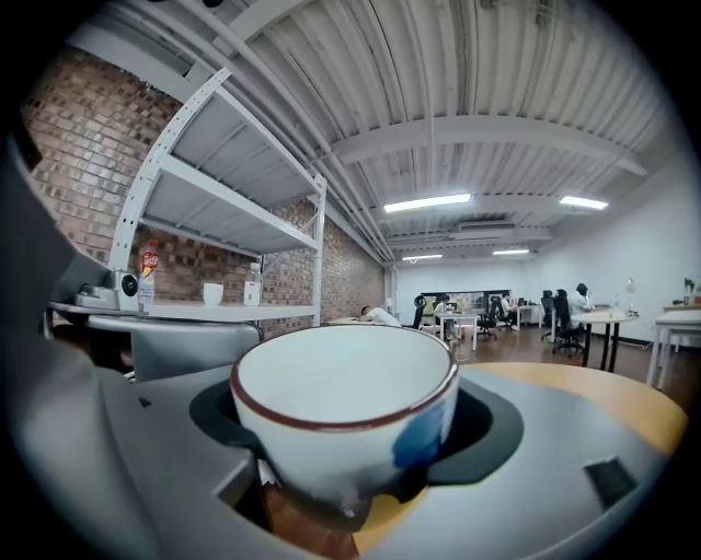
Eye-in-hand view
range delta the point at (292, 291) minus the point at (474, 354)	-0.68 metres.
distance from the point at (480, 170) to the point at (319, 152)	2.09 metres.
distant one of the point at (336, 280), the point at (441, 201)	The point at (336, 280).
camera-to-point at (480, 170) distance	1.63 metres.
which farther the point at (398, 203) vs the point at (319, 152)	The point at (398, 203).
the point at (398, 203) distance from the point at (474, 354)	2.67 metres.
